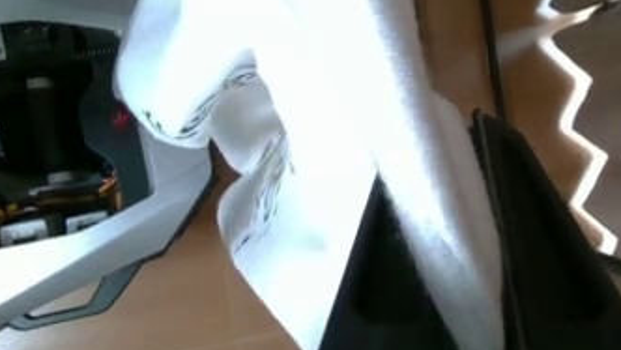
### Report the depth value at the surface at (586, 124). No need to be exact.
127 cm

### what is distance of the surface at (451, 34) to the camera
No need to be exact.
131 cm

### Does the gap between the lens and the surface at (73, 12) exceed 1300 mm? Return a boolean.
false

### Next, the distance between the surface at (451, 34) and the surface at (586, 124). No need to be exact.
36 cm

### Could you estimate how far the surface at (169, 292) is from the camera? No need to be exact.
132 cm

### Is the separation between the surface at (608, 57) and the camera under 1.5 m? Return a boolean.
true

